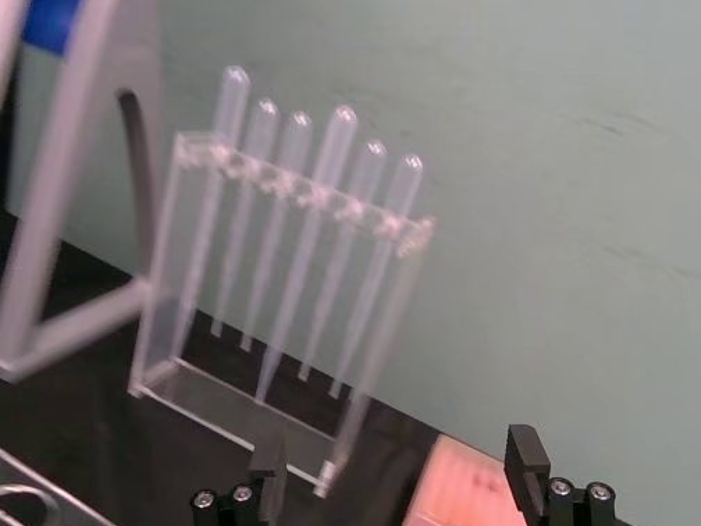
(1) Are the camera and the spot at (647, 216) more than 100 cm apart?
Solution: No
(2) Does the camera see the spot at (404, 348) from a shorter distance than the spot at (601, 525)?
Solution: No
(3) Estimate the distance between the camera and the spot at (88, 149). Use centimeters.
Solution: 34.9
